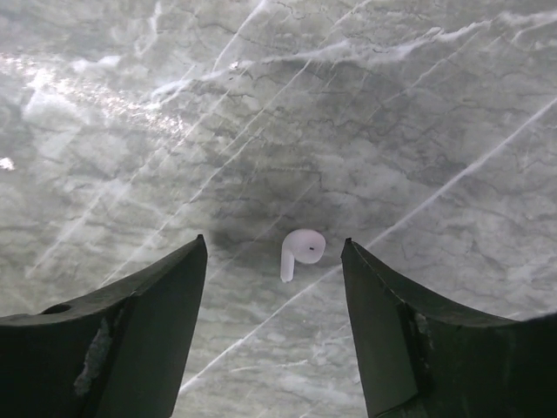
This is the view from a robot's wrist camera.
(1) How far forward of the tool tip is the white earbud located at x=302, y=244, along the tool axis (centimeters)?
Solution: 0.9
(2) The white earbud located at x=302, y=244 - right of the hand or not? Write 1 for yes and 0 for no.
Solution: 1
